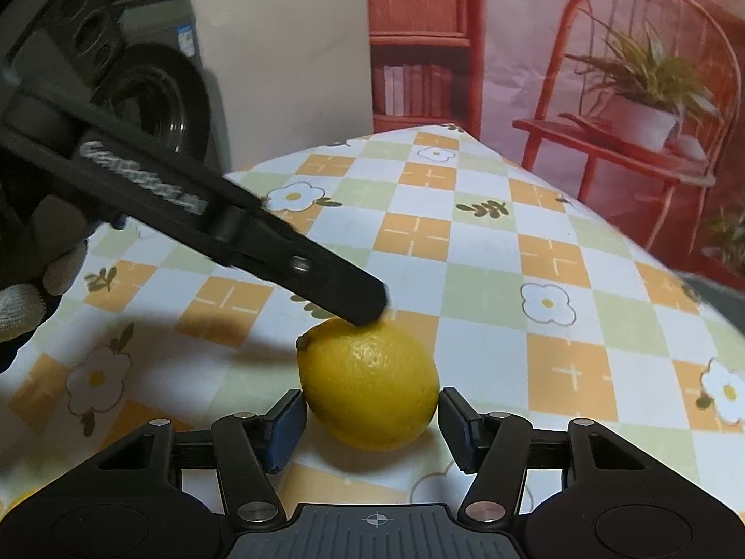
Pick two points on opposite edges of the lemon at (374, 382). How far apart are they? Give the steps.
Physical size ≈ 4.8 cm
Endpoints: (302, 388), (438, 377)
Apparent size = √((438 - 302)² + (388 - 377)²) = 136 px
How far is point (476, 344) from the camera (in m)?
0.211
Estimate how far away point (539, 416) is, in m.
0.175
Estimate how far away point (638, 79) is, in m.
0.471
